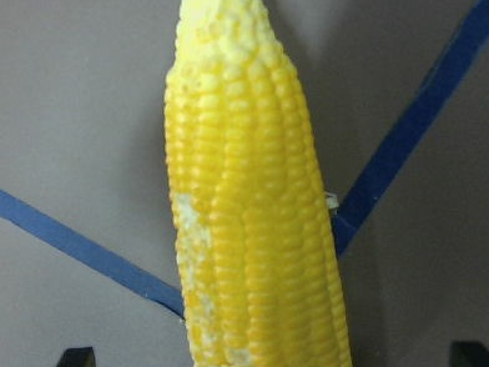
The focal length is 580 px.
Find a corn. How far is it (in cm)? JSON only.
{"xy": [253, 244], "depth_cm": 16.7}
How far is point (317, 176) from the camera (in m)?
0.173
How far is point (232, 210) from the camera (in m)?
0.166
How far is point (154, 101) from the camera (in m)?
0.207
